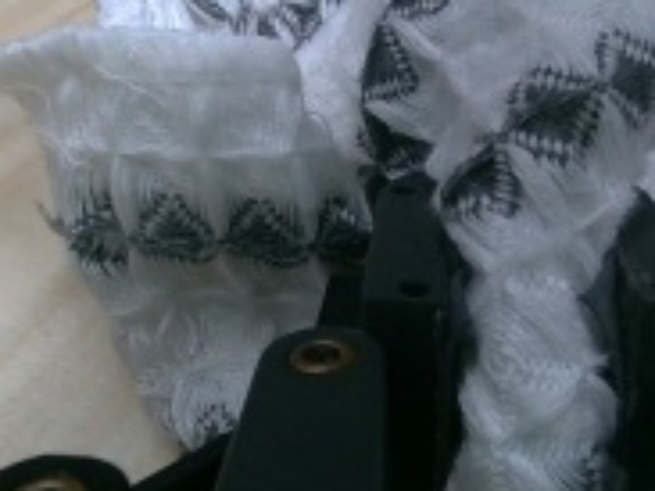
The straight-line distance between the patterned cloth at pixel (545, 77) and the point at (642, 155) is 0.6 in.
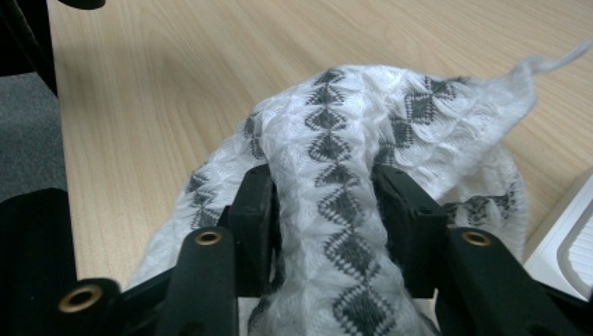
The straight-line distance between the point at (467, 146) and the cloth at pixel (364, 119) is 1.4 in.
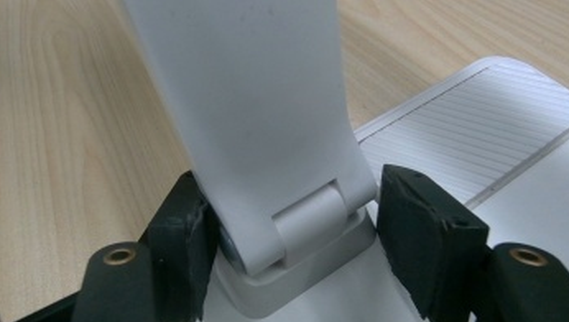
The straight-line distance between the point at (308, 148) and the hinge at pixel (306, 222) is 0.7 in.
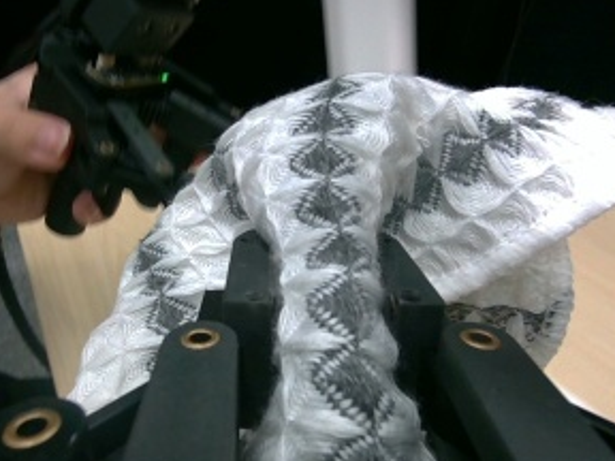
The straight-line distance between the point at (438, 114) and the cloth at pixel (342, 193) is 1.4 in.
